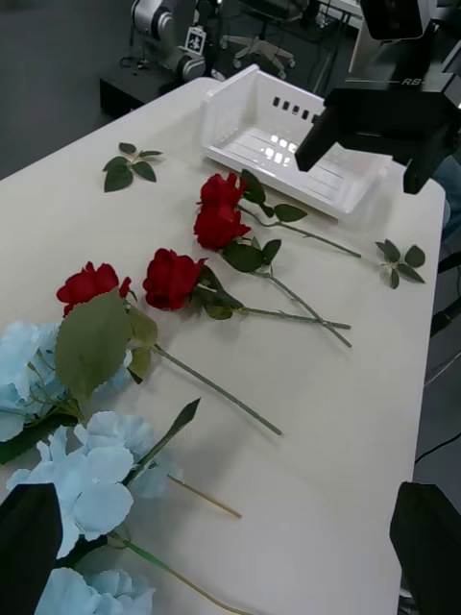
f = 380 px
The surface at column 50, row 183 has a depth from the camera of sixty-three centimetres.
distance from the surface at column 234, row 200 to the surface at column 344, row 290 is roughly twenty-four centimetres
A string stretched from the surface at column 84, row 245 to the surface at column 183, row 203 would measure twenty centimetres.
The distance between the camera and the surface at column 183, row 203 comes out to sixty-eight centimetres.
The camera sees the surface at column 84, row 245 at a depth of fifty-six centimetres.
Of the surface at column 77, row 117 and the surface at column 359, row 232, the more distant from the viewpoint is the surface at column 77, row 117.
Taking depth into account, the surface at column 77, row 117 and the surface at column 50, row 183 are one hundred eighty-seven centimetres apart.
The range from the camera to the surface at column 344, row 290 is sixty-three centimetres.
